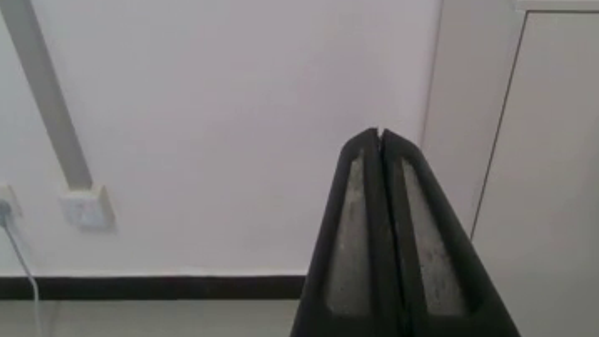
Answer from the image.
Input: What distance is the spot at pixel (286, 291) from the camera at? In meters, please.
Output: 1.053 m
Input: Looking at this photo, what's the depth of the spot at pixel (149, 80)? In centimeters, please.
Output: 77.9 cm
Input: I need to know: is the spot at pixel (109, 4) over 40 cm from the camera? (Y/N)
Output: Y
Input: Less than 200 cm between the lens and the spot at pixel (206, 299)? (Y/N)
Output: Y
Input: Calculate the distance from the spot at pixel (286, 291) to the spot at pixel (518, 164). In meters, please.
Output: 0.637 m
